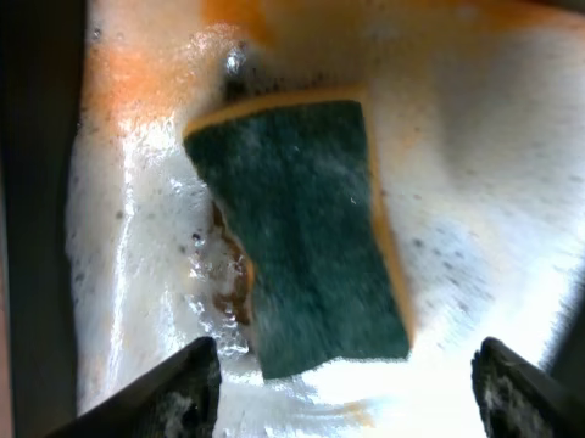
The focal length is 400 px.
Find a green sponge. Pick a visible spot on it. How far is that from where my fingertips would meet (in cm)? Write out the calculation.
Where the fingertips would meet: at (343, 359), depth ≈ 9.5 cm
Green sponge: at (301, 237), depth ≈ 11.6 cm
Forward = object depth - fingertip depth = 11.6 - 9.5 = 2.1 cm
Right of the fingertips ≈ -1.2 cm
Down from the fingertips ≈ -2.8 cm
Straight-line distance = √(forward² + right² + down²) = √(2.1² + (-1.2)² + (-2.8)²) = 3.7 cm
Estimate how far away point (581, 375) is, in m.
0.160
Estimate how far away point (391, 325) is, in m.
0.128
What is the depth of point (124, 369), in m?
0.154
